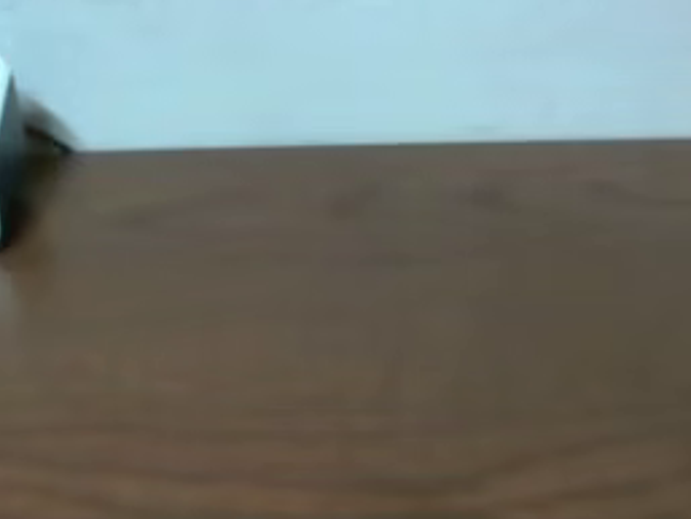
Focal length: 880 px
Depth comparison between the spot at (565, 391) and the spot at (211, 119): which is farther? The spot at (211, 119).
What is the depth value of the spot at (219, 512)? 346 millimetres.
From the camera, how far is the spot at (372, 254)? 511 millimetres.
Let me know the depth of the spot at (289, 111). 622 millimetres.
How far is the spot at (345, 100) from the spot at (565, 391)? 288 millimetres.
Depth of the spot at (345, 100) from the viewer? 620 millimetres.
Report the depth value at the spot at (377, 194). 572 millimetres.
